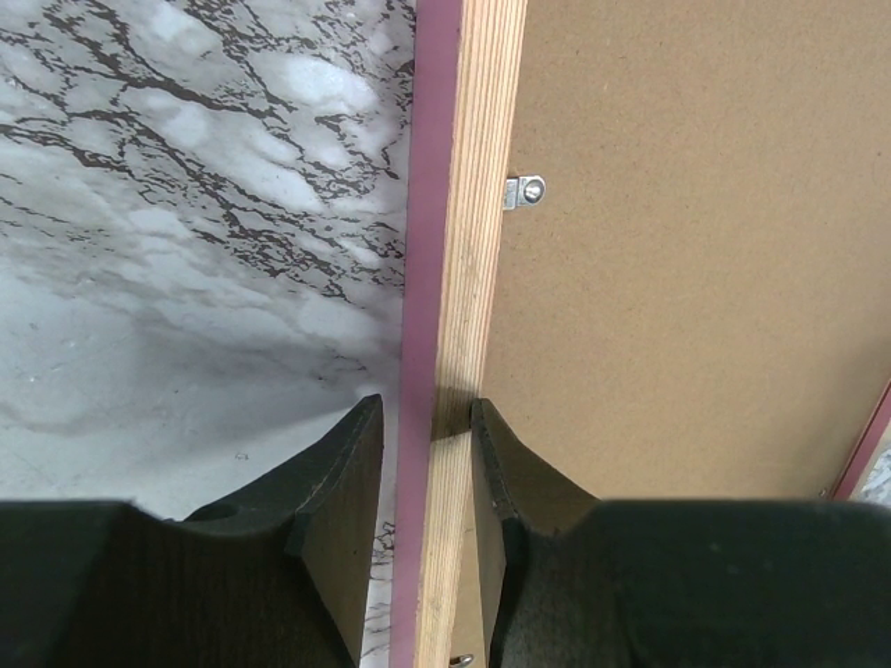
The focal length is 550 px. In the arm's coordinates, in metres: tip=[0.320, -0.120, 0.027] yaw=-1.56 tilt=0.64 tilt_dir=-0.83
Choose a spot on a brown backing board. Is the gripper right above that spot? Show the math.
Brown backing board: pixel (691, 334)
Spot straight below the gripper: (425, 409)
Error right in the picture ≈ 0.113 m
Error up in the picture ≈ -0.006 m (as if seen from straight overhead; perspective puts the point's pixel above the landing spot)
Picture right, in the arm's axes = (cos(yaw), sin(yaw)) = (cos(-1.56), sin(-1.56)) = (0.011, -1.000)
Picture up, in the arm's axes = (-sin(yaw), cos(yaw)) = (1.000, 0.011)
Move = error right · picture right + error up · picture up = 0.113 · (0.011, -1.000) + (-0.006) · (1.000, 0.011) = (-0.005, -0.113) m
New position = tip + move = (0.320, -0.120) + (-0.005, -0.113) = (0.315, -0.233) m
Distance to move = √((-0.005)² + (-0.113)²) = 0.113 m
Lined up (within 0.02 m)? 0.113 ≥ 0.02, so no
